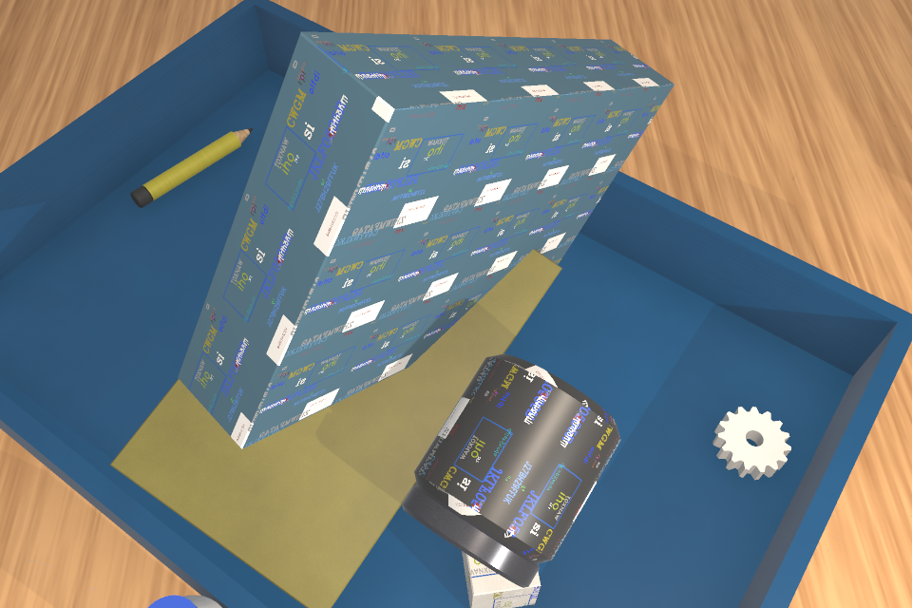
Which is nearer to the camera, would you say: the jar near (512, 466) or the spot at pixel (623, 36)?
The jar near (512, 466)
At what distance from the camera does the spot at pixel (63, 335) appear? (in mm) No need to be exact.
615 millimeters
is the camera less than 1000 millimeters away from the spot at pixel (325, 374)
Yes
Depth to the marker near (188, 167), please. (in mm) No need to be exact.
695 millimeters
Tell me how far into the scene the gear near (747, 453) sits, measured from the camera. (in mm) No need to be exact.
552 millimeters
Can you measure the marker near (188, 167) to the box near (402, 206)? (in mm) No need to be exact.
408 millimeters
